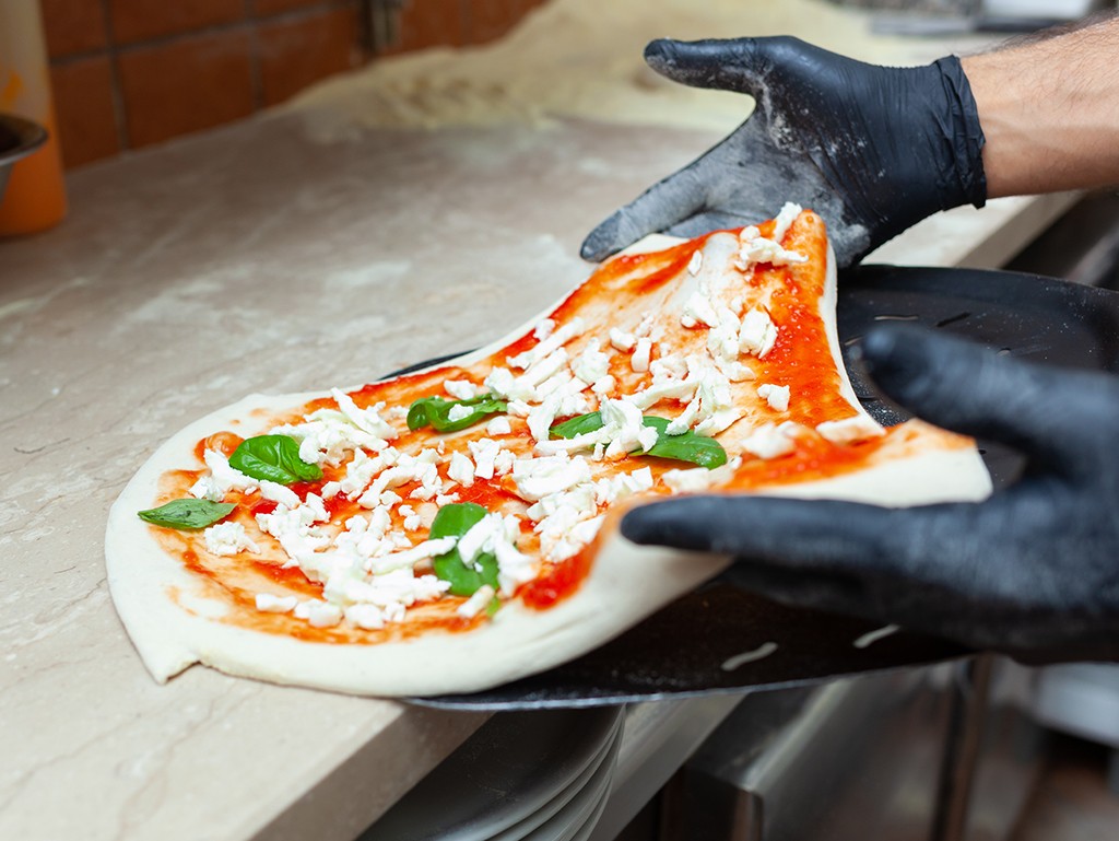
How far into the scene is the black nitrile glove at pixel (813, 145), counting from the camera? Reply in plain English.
Approximately 34.9 inches.
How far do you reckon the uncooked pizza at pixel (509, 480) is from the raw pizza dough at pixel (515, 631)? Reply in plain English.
Around 4.3 inches.
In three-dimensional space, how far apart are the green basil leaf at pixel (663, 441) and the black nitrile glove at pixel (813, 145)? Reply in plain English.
It's about 10.0 inches.
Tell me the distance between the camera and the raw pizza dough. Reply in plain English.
About 23.7 inches.
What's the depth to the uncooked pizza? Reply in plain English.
Looks like 27.6 inches.
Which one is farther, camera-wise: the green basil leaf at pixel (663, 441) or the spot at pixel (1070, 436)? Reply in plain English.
My answer is the green basil leaf at pixel (663, 441).
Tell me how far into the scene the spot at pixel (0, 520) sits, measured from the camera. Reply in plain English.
The depth is 28.2 inches.
